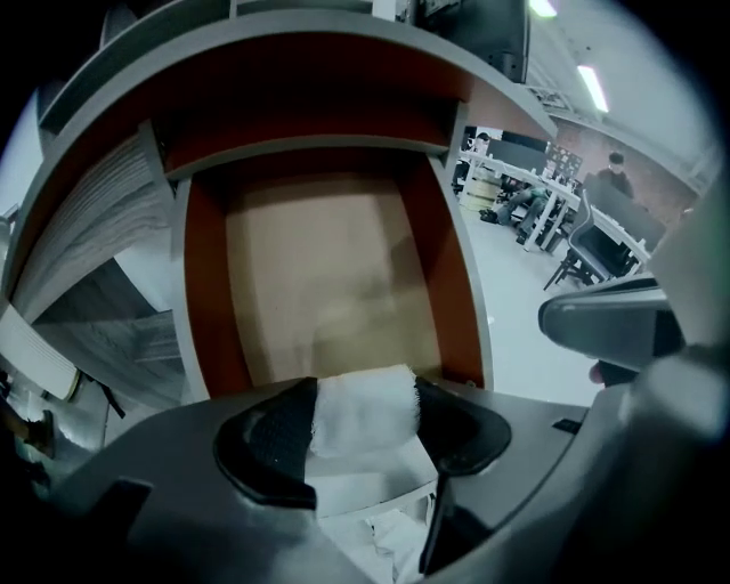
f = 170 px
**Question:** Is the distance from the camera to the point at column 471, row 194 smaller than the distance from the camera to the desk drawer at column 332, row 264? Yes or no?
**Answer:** no

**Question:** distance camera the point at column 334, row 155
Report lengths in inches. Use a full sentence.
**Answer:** The point at column 334, row 155 has a depth from the camera of 5.1in.

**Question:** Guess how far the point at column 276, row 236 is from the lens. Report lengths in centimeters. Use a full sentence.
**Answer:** The point at column 276, row 236 appears at a camera distance of 13.5cm.

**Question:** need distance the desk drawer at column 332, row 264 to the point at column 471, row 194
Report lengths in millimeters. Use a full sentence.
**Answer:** The Euclidean distance from the desk drawer at column 332, row 264 to the point at column 471, row 194 measures 2721mm.

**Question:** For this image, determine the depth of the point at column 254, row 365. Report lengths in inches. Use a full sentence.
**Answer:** The z-distance from the camera to the point at column 254, row 365 is 4.8in.

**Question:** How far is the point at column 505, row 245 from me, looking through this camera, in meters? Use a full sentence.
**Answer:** The range from the camera to the point at column 505, row 245 is 1.468m.

